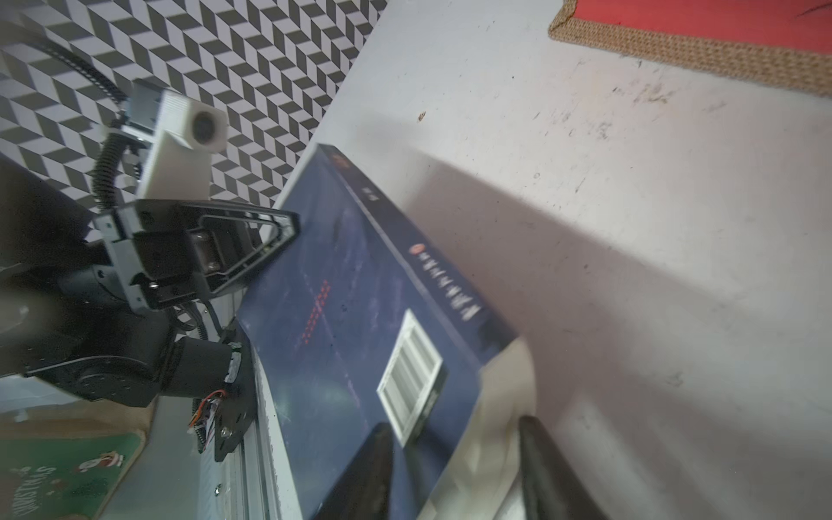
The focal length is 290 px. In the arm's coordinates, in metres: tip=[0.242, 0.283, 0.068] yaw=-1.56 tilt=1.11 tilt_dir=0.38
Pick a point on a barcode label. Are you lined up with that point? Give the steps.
Barcode label: pixel (414, 365)
Going straight down, the gripper lands at: (432, 434)
Gap right in the image ≈ -0.006 m
Gap up in the image ≈ 0.021 m
Image right, in the arm's axes = (cos(yaw), sin(yaw)) = (cos(-1.56), sin(-1.56)) = (0.011, -1.000)
Image up, in the arm's axes = (-sin(yaw), cos(yaw)) = (1.000, 0.011)
Move = gap right × image right + gap up × image up = -0.006 × (0.011, -1.000) + 0.021 × (1.000, 0.011) = (0.021, 0.006) m
New position = tip + move = (0.242, 0.283) + (0.021, 0.006) = (0.263, 0.289) m
Distance to move = √(0.021² + 0.006²) = 0.022 m
Lined up (within 0.02 m)? 0.022 ≥ 0.02, so no
